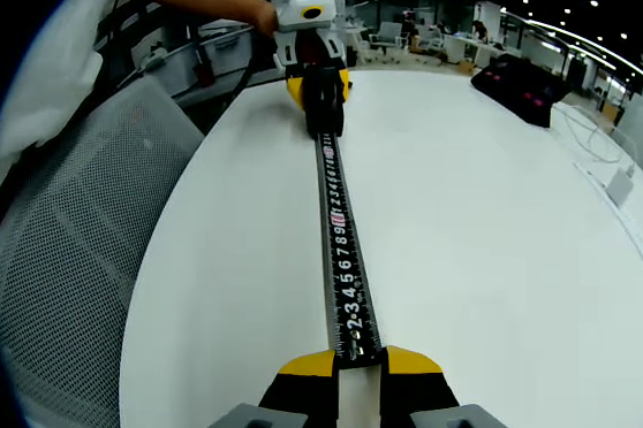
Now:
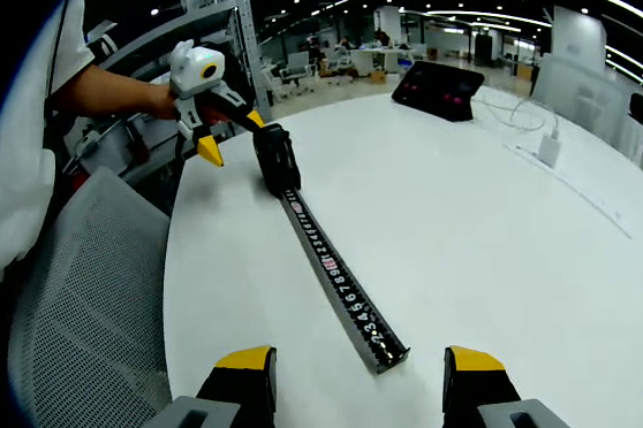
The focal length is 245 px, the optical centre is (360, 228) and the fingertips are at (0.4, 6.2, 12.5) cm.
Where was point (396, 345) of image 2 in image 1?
[373, 341]
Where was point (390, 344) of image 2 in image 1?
[366, 337]
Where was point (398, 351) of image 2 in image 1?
[371, 349]
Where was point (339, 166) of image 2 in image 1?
[392, 126]
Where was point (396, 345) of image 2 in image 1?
[373, 342]
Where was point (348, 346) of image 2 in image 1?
[321, 323]
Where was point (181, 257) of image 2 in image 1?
[198, 175]
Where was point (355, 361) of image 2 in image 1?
[321, 342]
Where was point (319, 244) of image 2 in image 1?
[336, 195]
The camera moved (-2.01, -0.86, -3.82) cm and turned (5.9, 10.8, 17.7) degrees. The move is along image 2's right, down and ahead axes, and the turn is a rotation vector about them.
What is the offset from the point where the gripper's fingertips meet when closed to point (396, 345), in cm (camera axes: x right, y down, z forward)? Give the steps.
Same point in image 1: (373, 341)
Lens distortion: small
Corrected for the turn = (373, 341) rotated by (-5.9, -10.8, -17.7) degrees = (366, 369)
Shift in x = 366 − 396 = -30 px
Pixels from centre = 366 − 360 = 6 px
Depth = (focal length × move right − pixels from centre × move ahead) / shift = (245 × (-2.01) − 6 × (-3.82)) / (-30) = (-492.45 − (-22.92)) / (-30) = -469.53 / (-30) = 15.7 cm
Right of the camera ≈ 2.5 cm
Down from the camera ≈ 8.3 cm
From the fingertips = (right, down, depth) − fingertips = (2.5, 8.3, 15.7) − (0.4, 6.2, 12.5) = (2.1, 2.1, 3.2) cm
If I closed now, would that point be between the fingertips? no
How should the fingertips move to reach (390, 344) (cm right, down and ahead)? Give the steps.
Same point in image 1: (366, 337)
Lens distortion: small
Corrected for the turn = (366, 337) rotated by (-5.9, -10.8, -17.7) degrees = (358, 368)
Shift in x = 358 − 390 = -32 px
Pixels from centre = 358 − 360 = -2 px
Depth = (focal length × move right − pixels from centre × move ahead) / shift = (245 × (-2.01) − (-2) × (-3.82)) / (-32) = (-492.45 − 7.64) / (-32) = -500.09 / (-32) = 15.6 cm
Right of the camera ≈ 2.0 cm
Down from the camera ≈ 8.1 cm
From the fingertips = (right, down, depth) − fingertips = (2.0, 8.1, 15.6) − (0.4, 6.2, 12.5) = (1.6, 1.9, 3.1) cm
If I closed now, would that point be between the fingertips? no
